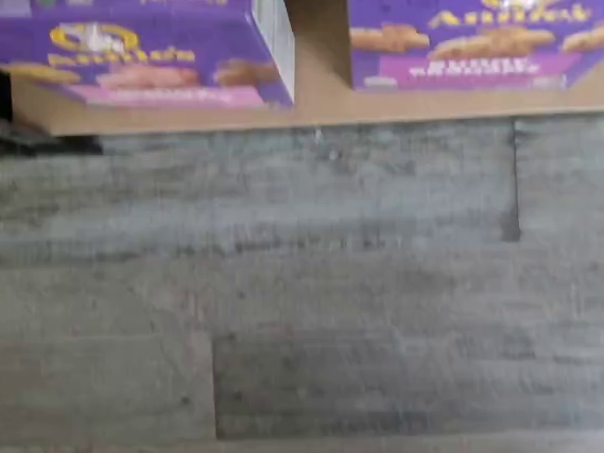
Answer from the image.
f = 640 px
Find the distance between the spot at x=551, y=312 and the camera. Use inches. Leave out the unit.
18.8
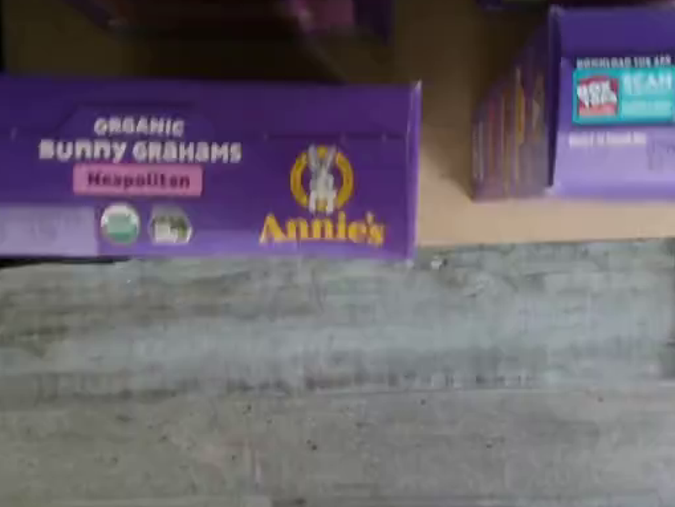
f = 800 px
Find the distance between the spot at x=161, y=71 and the camera. Use inches. Leave out the unit.
15.9
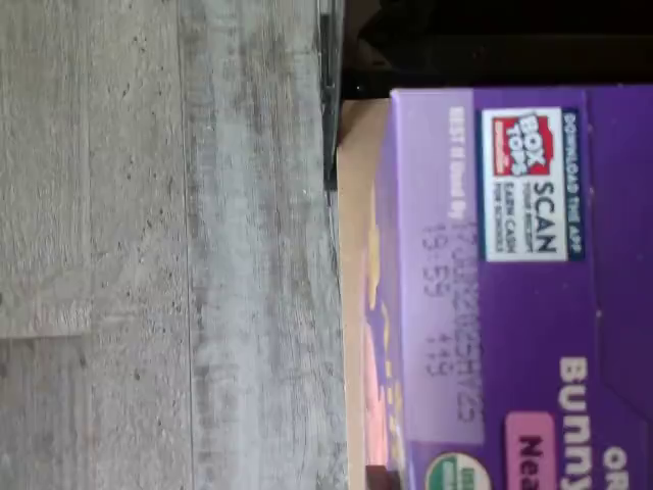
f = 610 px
Find the distance between the spot at x=196, y=28 and the camera. Use inches. Leave out the unit.
15.1
